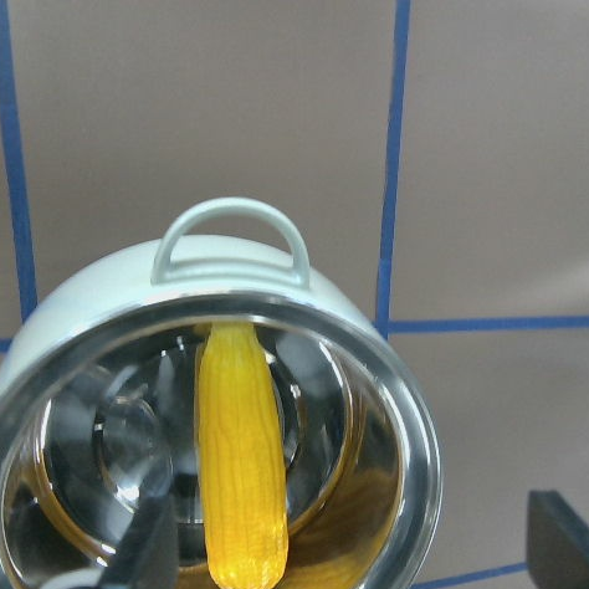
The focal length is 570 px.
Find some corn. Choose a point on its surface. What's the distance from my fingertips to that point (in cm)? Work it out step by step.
Where the fingertips would meet: pixel (346, 506), depth ≈ 16.0 cm
Corn: pixel (241, 462), depth ≈ 31.0 cm
Ahead = object depth − fingertip depth = 31.0 − 16.0 = 15.0 cm
Right of the fingertips ≈ -4.5 cm
Down from the fingertips ≈ 3.1 cm
Distance = √(ahead² + right² + down²) = √(15.0² + (-4.5)² + 3.1²) = 16.0 cm
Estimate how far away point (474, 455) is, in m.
0.466
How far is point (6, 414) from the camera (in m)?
0.227
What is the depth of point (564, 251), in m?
0.434
